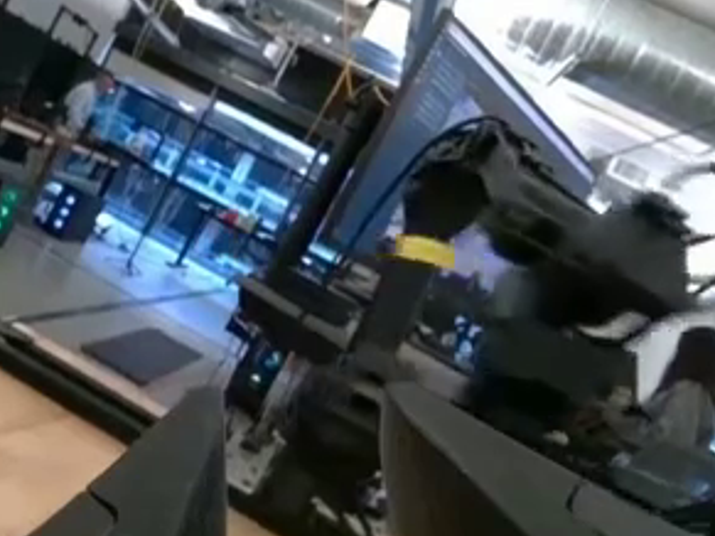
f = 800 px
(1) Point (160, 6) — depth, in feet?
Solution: Roughly 17.0 ft.
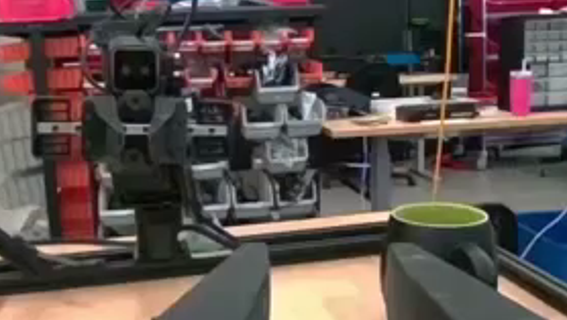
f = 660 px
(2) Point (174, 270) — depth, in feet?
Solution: Roughly 2.5 ft.
